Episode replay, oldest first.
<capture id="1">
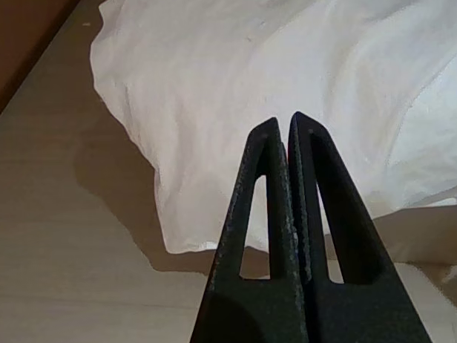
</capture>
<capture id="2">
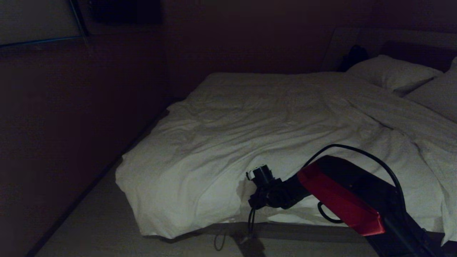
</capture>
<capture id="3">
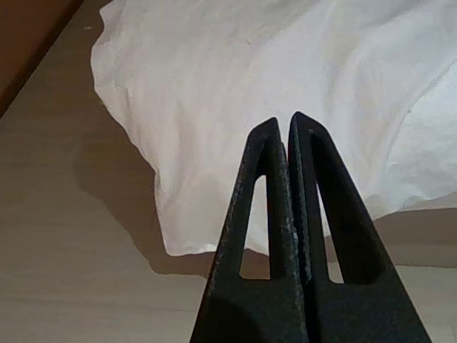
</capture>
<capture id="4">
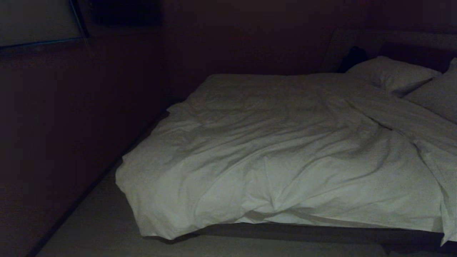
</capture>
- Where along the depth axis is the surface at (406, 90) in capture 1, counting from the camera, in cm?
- about 57.6 cm
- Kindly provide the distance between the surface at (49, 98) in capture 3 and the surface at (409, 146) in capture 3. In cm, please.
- about 119.4 cm
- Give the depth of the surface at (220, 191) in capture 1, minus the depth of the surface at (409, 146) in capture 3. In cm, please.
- 9.6 cm
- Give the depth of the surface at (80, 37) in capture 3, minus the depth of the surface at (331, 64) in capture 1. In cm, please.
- 112.3 cm
